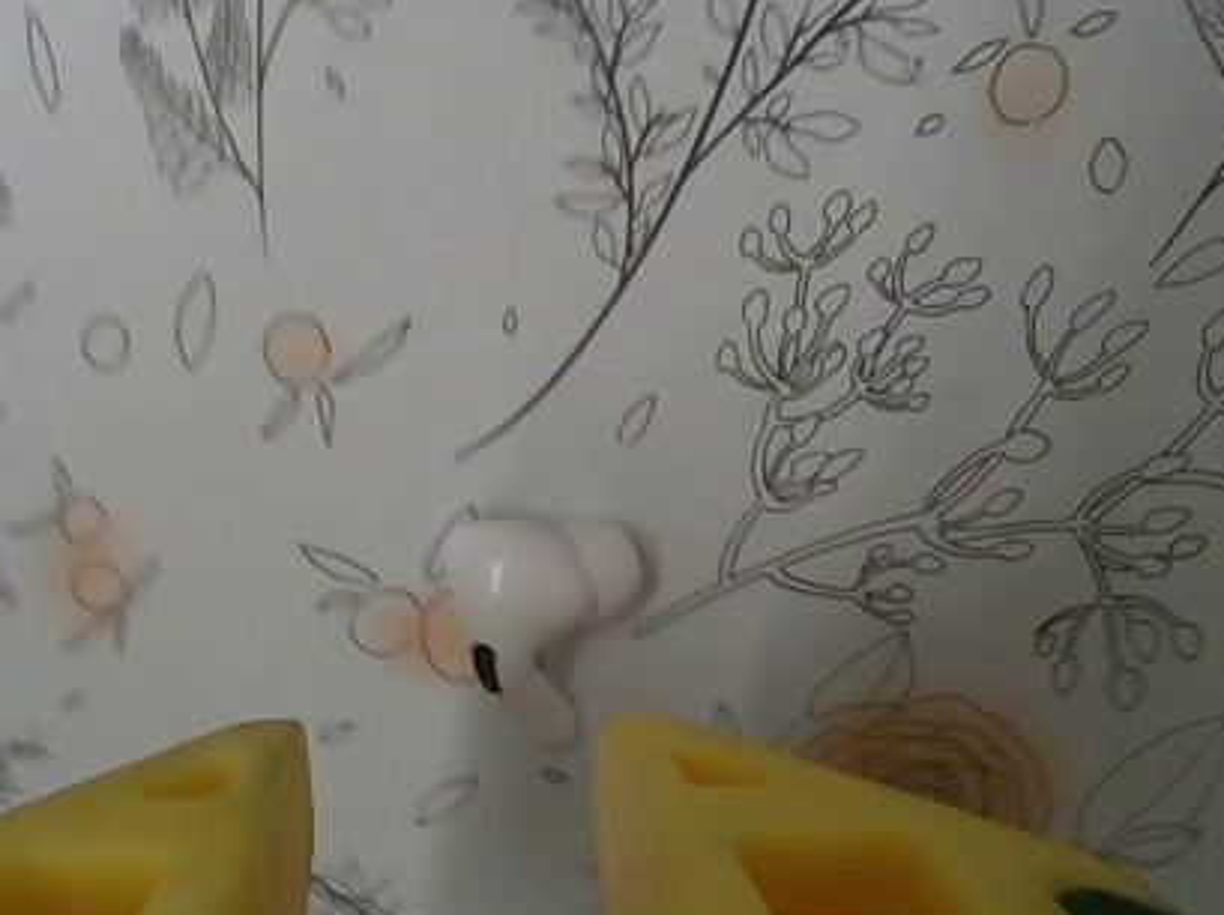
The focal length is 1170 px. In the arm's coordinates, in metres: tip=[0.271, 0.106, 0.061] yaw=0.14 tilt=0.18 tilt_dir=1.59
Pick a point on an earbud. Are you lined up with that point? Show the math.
Earbud: pixel (534, 584)
Spot straight below the gripper: (437, 507)
Offset right in the picture ≈ 0.011 m
Offset up in the picture ≈ -0.007 m
Picture right, in the arm's axes = (cos(yaw), sin(yaw)) = (cos(0.14), sin(0.14)) = (0.990, 0.140)
Picture up, in the arm's axes = (-sin(yaw), cos(yaw)) = (-0.140, 0.990)
Move = offset right × picture right + offset up × picture up = 0.011 × (0.990, 0.140) + (-0.007) × (-0.140, 0.990) = (0.012, -0.005) m
Goal = tip + move = (0.271, 0.106) + (0.012, -0.005) = (0.283, 0.101) m
Distance to move = √(0.012² + (-0.005)²) = 0.013 m
Lined up (within 0.02 m)? 0.013 < 0.02, so yes
